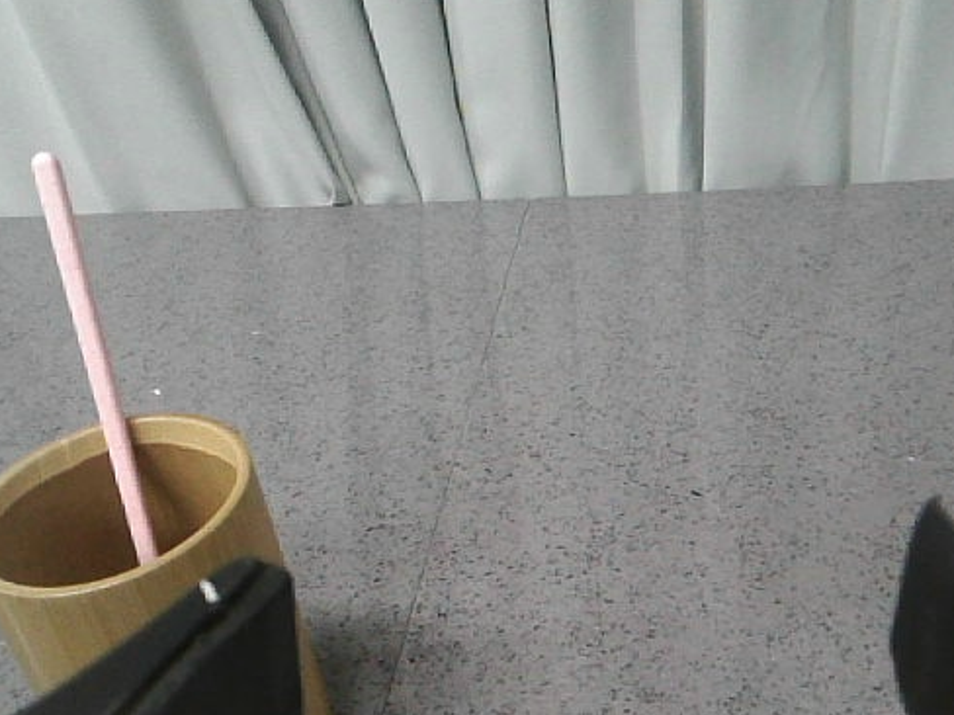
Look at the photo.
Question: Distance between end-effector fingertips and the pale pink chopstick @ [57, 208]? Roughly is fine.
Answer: 26 cm

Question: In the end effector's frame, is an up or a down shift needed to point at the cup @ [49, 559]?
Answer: down

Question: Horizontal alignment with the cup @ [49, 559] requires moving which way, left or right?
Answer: left

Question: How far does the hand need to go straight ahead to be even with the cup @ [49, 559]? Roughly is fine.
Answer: 17 cm

